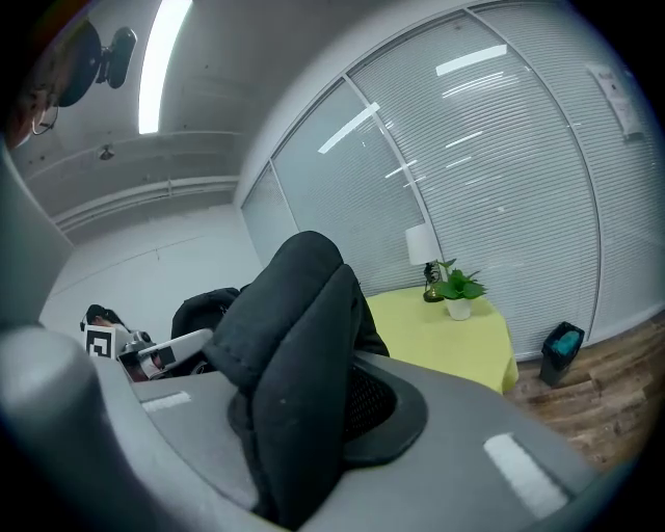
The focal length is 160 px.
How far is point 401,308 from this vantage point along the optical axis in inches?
33.22

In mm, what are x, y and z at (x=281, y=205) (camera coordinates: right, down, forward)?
(-590, -699, 1662)

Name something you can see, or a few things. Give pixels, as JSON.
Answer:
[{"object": "thick padded strap", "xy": [292, 354]}]

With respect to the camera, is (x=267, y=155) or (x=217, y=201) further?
(x=217, y=201)

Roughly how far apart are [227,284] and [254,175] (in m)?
1.63

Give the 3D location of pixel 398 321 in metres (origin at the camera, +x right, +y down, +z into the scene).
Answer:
(0.323, 0.272, 0.724)

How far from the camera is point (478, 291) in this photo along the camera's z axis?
43.3 cm

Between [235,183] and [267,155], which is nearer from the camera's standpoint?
[267,155]

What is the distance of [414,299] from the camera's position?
86.6 centimetres

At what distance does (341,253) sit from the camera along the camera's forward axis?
1.36m

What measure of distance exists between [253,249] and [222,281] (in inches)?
26.92

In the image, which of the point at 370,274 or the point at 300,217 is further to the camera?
the point at 300,217

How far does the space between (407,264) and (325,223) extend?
76.9 cm

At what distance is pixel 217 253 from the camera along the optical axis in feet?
6.90

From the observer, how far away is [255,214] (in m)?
2.07

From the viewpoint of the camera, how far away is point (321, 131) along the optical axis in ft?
3.59

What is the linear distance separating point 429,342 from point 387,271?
70.1 centimetres

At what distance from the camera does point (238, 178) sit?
208.6cm
